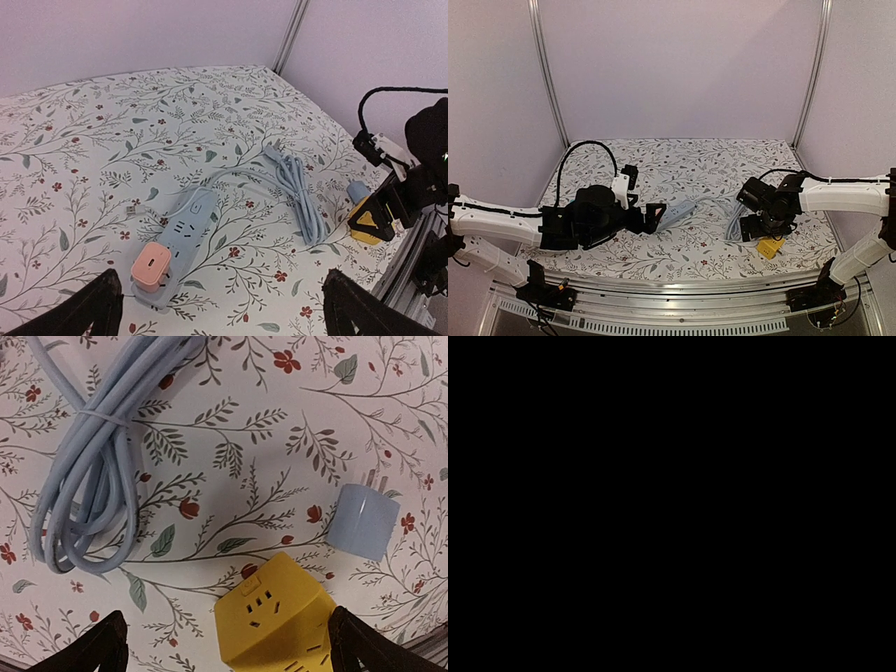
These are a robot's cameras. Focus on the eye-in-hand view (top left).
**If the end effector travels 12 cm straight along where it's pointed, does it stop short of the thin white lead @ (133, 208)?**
yes

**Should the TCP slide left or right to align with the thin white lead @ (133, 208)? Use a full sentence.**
To center on the thin white lead @ (133, 208), the arm must translate left.

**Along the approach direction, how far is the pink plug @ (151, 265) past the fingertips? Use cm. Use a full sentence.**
The pink plug @ (151, 265) lies ahead of the gripper tips, along the gripper axis, by 8.2 cm.

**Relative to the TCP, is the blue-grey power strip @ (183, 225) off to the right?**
no

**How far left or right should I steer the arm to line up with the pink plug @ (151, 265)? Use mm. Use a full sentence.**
The lateral offset of the pink plug @ (151, 265) from the gripper fingertips is 67 mm to the left.

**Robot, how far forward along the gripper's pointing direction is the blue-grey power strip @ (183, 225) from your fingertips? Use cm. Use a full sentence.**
To be level with the blue-grey power strip @ (183, 225), the gripper must still advance 16.7 cm.

